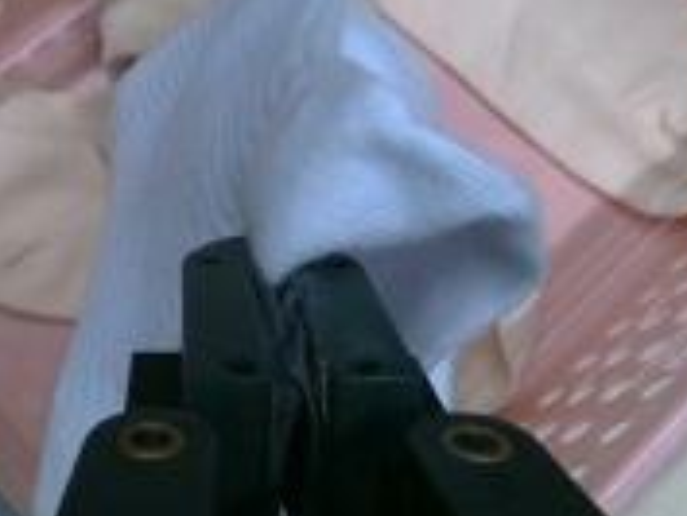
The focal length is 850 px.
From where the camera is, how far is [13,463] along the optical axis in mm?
223

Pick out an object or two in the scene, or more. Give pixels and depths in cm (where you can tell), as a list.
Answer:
- pale blue sock [285,133]
- peach socks [576,17]: 30.3 cm

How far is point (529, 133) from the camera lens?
0.291 m

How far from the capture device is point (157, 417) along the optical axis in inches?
2.94

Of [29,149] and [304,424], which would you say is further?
[29,149]

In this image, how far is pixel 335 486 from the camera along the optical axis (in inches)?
3.27

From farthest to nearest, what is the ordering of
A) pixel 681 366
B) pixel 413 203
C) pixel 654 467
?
1. pixel 681 366
2. pixel 654 467
3. pixel 413 203

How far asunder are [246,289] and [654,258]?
21.0cm

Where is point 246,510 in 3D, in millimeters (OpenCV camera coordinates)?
(-10, 25, 82)

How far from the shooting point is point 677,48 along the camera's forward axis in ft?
1.007

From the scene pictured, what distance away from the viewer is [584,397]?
0.777 feet

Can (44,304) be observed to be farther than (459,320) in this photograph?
Yes

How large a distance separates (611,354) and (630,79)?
10.3 cm

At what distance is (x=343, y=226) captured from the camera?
4.74 inches

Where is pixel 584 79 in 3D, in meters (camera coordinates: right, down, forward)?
(0.077, -0.059, 0.297)

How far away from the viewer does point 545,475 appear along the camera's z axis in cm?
7.3

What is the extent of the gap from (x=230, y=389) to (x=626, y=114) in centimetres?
24.4

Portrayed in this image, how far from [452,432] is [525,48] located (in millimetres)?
240
